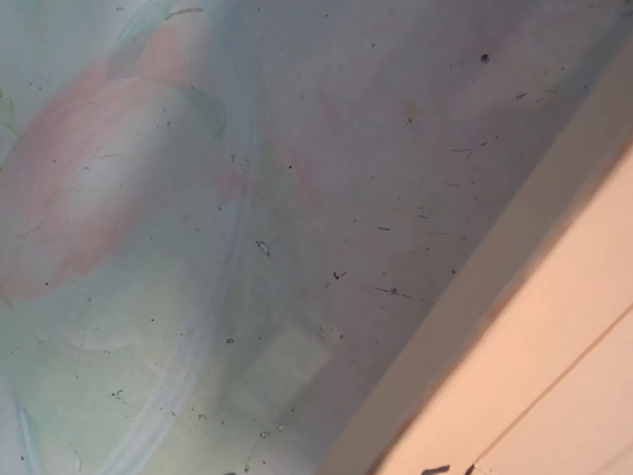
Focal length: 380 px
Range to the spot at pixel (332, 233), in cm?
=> 17.8 centimeters
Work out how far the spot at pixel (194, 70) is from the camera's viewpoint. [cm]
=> 18.2 centimeters
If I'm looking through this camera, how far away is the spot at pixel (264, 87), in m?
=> 0.178 meters
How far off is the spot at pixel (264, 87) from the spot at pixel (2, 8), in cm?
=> 14.3 centimeters
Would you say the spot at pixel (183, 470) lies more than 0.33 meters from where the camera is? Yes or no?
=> No
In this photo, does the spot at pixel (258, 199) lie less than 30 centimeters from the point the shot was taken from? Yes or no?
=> Yes
